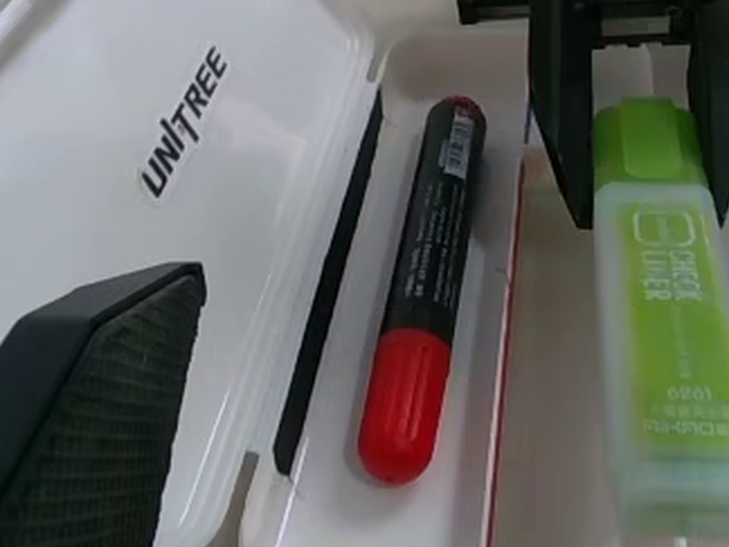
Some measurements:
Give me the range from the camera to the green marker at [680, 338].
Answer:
14.9 cm
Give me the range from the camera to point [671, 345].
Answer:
14.8 cm
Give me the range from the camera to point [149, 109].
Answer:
20.8 cm
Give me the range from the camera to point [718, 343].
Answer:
14.6 cm
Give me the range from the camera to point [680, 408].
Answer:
13.9 cm
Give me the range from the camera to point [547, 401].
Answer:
20.4 cm
